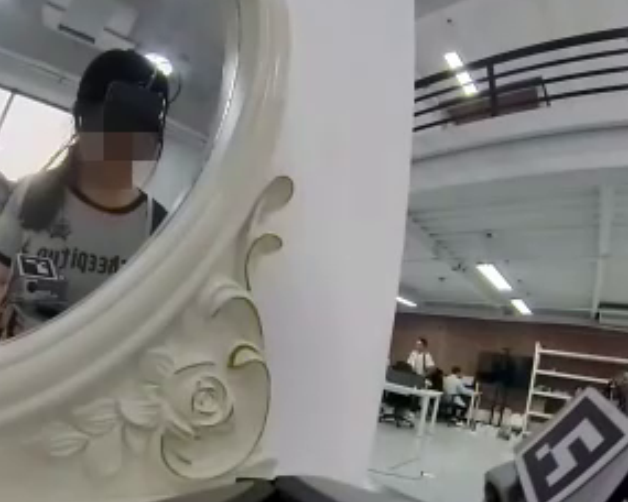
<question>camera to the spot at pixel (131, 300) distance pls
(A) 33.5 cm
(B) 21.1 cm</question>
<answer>B</answer>
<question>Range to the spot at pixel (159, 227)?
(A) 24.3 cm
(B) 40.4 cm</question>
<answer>A</answer>
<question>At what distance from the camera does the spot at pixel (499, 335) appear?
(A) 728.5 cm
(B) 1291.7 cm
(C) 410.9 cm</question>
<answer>C</answer>
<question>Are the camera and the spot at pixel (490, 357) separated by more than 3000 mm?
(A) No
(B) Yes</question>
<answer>B</answer>
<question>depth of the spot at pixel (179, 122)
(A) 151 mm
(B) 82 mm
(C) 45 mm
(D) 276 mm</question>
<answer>D</answer>
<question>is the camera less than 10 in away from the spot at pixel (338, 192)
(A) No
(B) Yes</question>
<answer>A</answer>
